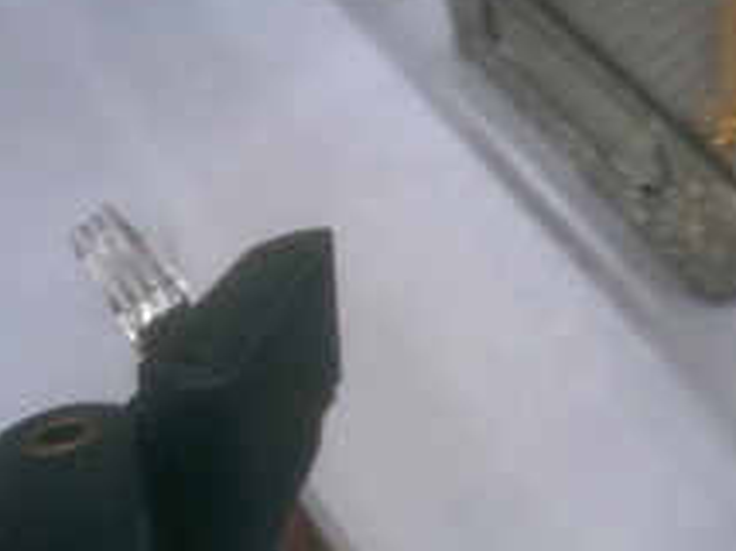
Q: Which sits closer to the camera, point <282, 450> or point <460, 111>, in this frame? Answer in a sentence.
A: In the depth comparison of point <282, 450> and point <460, 111>, the closer one is point <282, 450>.
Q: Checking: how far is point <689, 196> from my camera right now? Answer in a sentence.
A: Looking through the camera, point <689, 196> is about 191 millimeters away.
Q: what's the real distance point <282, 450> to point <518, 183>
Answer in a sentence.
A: The segment joining point <282, 450> and point <518, 183> has a length of 202 millimeters.
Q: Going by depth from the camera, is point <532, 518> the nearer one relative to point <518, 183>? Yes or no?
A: Yes.
